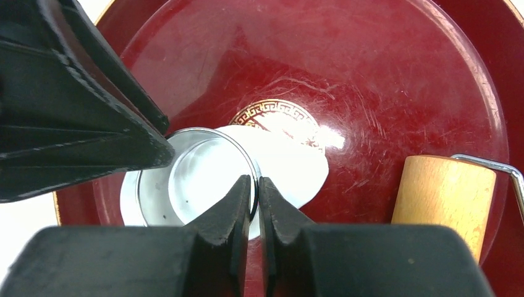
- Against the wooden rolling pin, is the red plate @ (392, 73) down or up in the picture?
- Up
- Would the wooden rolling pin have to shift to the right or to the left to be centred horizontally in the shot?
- Left
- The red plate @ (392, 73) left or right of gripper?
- Right
